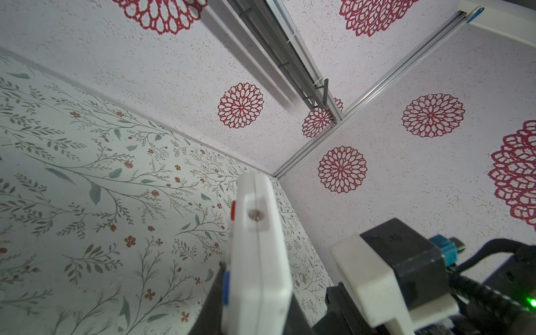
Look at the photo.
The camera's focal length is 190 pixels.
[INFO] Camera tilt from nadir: 72°
